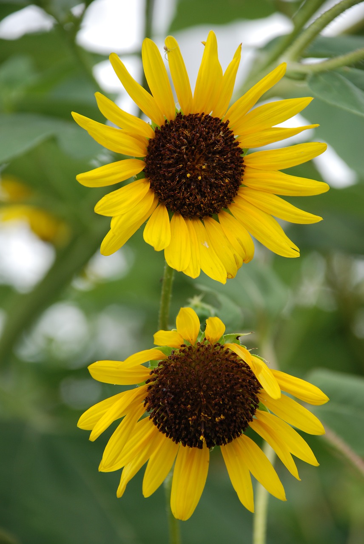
[request] Is the lower sunflower @ (x=202, y=415) more distant from the camera than 10 cm?
[reply] Yes.
[request] camera to the yellow petal @ (x=282, y=182) distance pls
[reply] 28.2 cm.
[request] What is the depth value of the upper sunflower @ (x=200, y=163)?
[reply] 30.2 cm.
[request] Quick check: how far is the yellow petal @ (x=282, y=182) from the lower sunflower @ (x=202, y=415)?
[reply] 7.8 cm.
[request] If I'm looking through this camera, how far away is the surface at (x=179, y=179)?
[reply] 29.2 cm.
